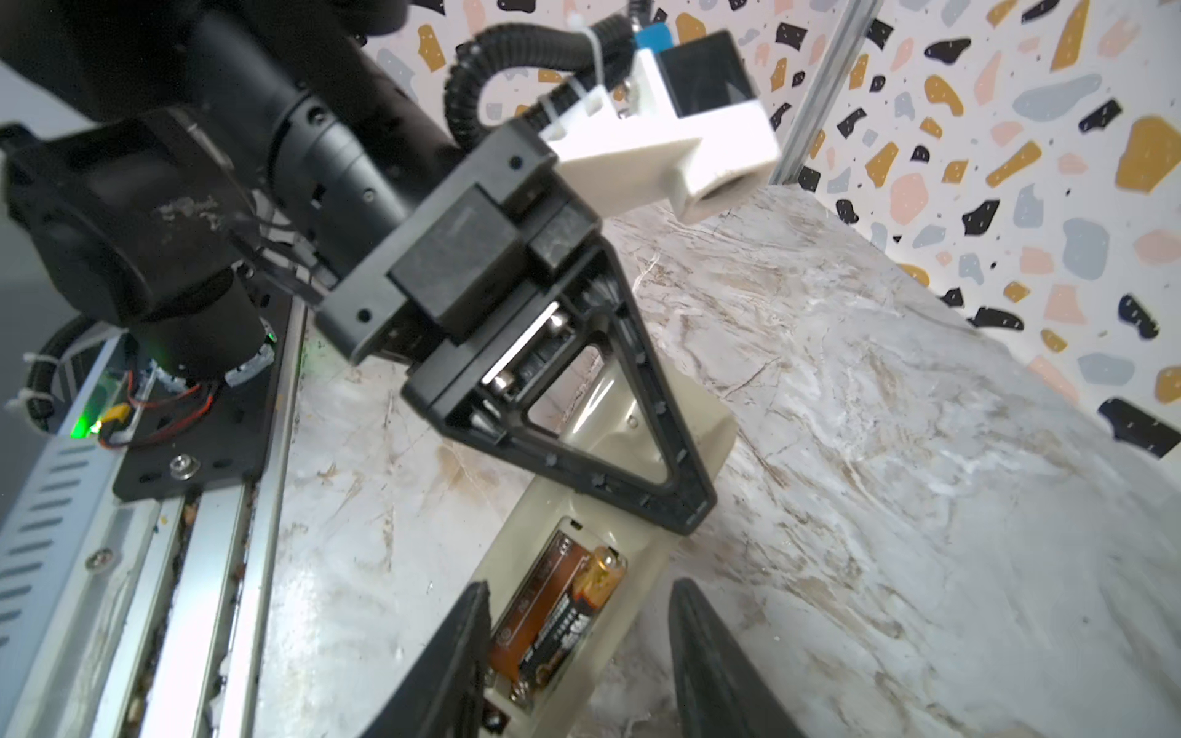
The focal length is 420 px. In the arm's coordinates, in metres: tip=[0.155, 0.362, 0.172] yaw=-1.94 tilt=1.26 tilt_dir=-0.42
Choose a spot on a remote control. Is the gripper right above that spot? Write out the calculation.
Remote control: at (532, 512)
Spot straight below the gripper: (557, 645)
Gap right in the image ~ -0.010 m
Gap up in the image ~ 0.029 m
Image right, in the arm's axes = (cos(yaw), sin(yaw)) = (cos(-1.94), sin(-1.94)) = (-0.361, -0.933)
Image up, in the arm's axes = (-sin(yaw), cos(yaw)) = (0.933, -0.361)
Move = gap right * image right + gap up * image up = -0.010 * (-0.361, -0.933) + 0.029 * (0.933, -0.361) = (0.031, -0.001) m
New position = tip + move = (0.155, 0.362) + (0.031, -0.001) = (0.186, 0.361) m
Length of the move = sqrt(0.031**2 + (-0.001)**2) = 0.031 m
Lined up (within 0.02 m)? 0.031 >= 0.02, so no
